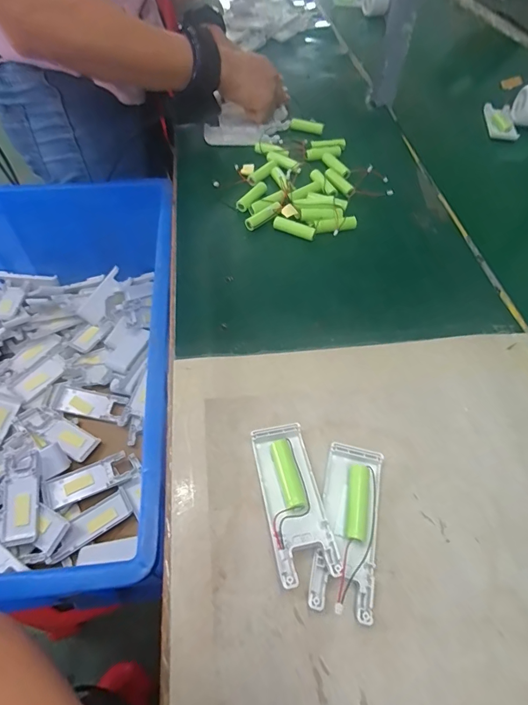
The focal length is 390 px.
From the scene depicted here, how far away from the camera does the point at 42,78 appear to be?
0.51 metres

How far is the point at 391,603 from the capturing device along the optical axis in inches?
10.00

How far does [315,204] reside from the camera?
452mm

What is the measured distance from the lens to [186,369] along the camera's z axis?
1.113 feet

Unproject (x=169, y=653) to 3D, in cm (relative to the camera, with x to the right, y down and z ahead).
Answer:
(-5.5, 17.5, 23.6)

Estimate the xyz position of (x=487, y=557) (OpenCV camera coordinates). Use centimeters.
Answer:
(14.9, 13.6, 26.9)

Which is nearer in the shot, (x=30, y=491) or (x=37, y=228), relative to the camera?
(x=30, y=491)

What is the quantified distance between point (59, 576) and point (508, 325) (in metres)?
0.44

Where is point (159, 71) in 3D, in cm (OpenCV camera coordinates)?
(-12.3, -32.9, 43.9)

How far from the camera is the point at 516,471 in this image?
0.976 ft

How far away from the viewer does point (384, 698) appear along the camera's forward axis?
0.23 meters

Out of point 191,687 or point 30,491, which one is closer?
point 191,687

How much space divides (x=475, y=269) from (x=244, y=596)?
1.292ft

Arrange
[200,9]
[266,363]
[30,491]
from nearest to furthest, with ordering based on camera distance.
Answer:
[266,363], [30,491], [200,9]

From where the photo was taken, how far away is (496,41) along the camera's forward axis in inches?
64.38

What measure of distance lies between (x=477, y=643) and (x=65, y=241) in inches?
28.50

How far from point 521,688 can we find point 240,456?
0.690 ft

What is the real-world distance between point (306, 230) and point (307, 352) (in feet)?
0.53

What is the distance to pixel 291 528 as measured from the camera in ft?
0.88

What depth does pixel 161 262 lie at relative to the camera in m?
0.48

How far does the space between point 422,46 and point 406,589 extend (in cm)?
235.5

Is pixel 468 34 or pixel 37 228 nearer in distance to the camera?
pixel 37 228

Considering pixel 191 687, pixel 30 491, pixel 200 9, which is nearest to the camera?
pixel 191 687
